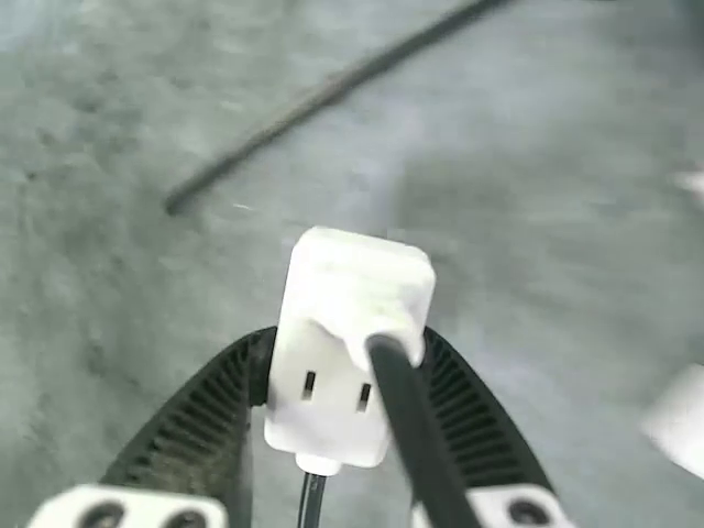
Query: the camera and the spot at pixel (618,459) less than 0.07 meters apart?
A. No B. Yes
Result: A
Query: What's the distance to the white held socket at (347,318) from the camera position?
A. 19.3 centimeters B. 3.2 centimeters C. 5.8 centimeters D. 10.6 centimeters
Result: D
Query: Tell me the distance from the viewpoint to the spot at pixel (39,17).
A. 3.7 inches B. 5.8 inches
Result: B
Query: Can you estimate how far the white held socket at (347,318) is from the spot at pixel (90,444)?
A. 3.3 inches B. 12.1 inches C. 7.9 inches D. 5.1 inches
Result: D
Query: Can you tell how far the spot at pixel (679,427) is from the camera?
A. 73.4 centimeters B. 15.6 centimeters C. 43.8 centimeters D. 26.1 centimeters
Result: B
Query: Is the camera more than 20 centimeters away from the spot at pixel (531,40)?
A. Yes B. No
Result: B
